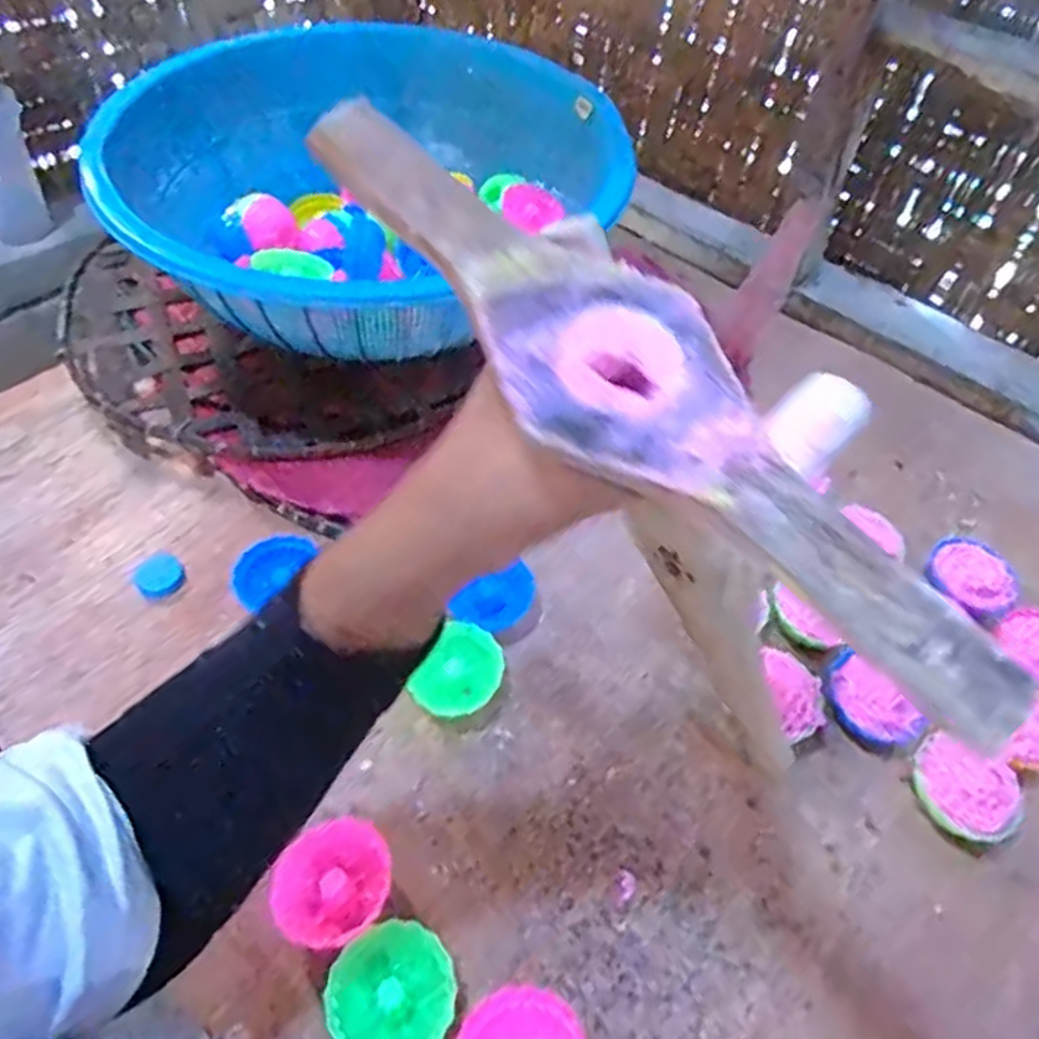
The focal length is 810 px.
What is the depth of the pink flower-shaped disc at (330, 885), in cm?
44.4
